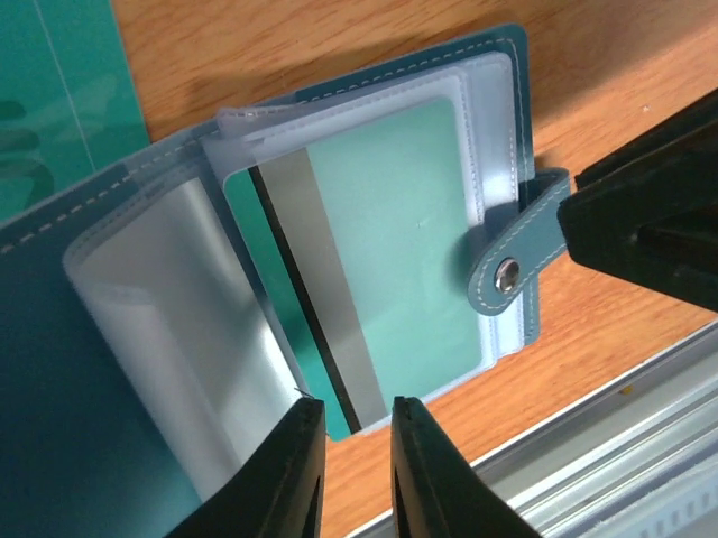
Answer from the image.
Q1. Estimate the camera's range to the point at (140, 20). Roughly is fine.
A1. 3 inches

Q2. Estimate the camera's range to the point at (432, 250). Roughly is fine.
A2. 4 inches

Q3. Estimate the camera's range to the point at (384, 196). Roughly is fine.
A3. 4 inches

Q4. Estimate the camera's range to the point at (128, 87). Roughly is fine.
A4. 4 inches

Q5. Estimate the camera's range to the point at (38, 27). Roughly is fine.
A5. 3 inches

